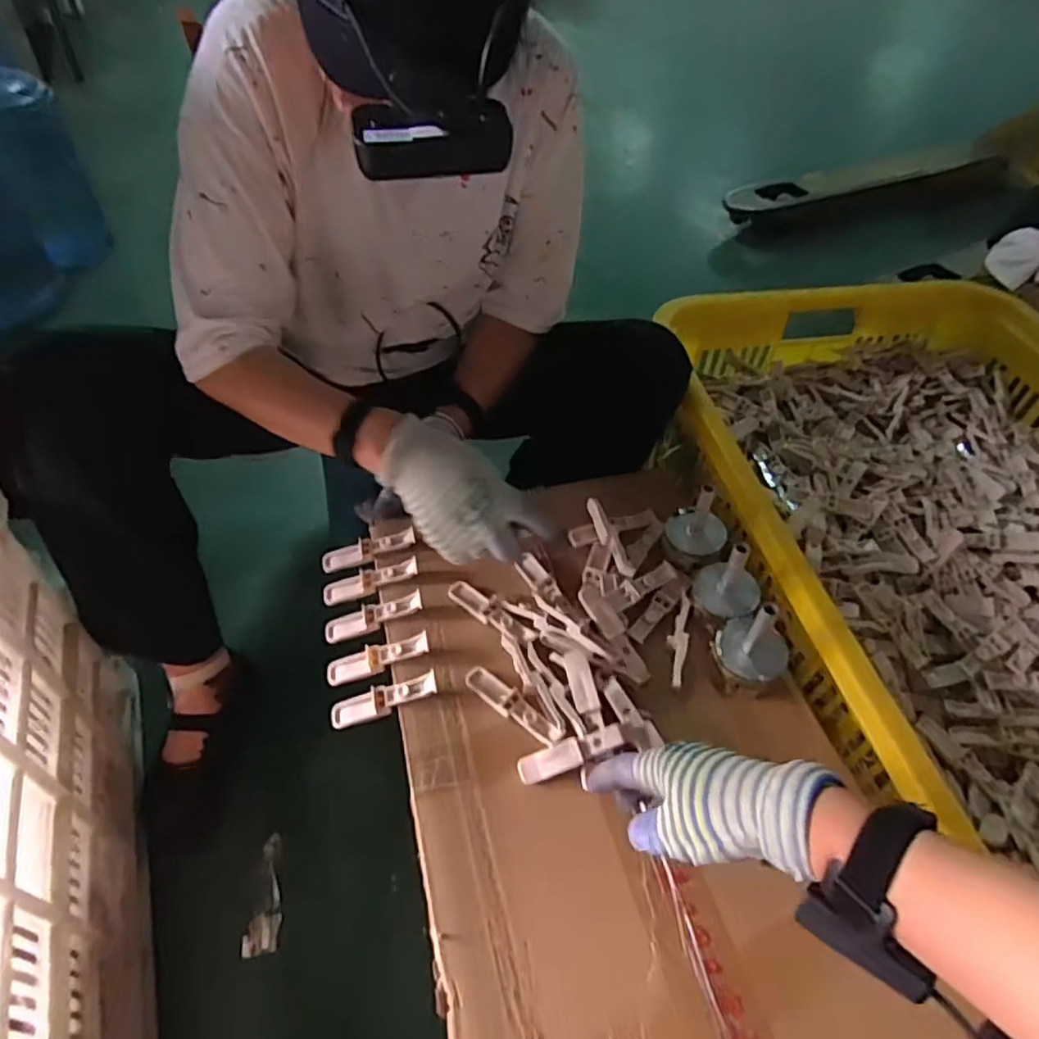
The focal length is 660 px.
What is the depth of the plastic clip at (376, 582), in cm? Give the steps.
Opposite edges: (323, 600), (417, 562)
Actual span ≈ 10.3 cm
Span in pixels = √((417 − 323)² + (600 − 562)²) = 101 px
Distance = focal length × actual span / span in pixels = 660 × 10.3 / 101 = 67.3 cm
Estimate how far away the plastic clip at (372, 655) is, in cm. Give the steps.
Opposite edges: (326, 677), (428, 639)
Actual span ≈ 10.0 cm
Span in pixels = √((428 − 326)² + (677 − 639)²) = 109 px
Distance = focal length × actual span / span in pixels = 660 × 10.0 / 109 = 60.6 cm
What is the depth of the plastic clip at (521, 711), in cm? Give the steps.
Opposite edges: (470, 670), (558, 743)
Actual span ≈ 10.0 cm
Span in pixels = √((558 − 470)² + (743 − 670)²) = 114 px
Distance = focal length × actual span / span in pixels = 660 × 10.0 / 114 = 57.9 cm
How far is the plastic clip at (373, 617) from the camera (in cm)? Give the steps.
Opposite edges: (325, 637), (421, 597)
Actual span ≈ 10.1 cm
Span in pixels = √((421 − 325)² + (637 − 597)²) = 104 px
Distance = focal length × actual span / span in pixels = 660 × 10.1 / 104 = 64.1 cm
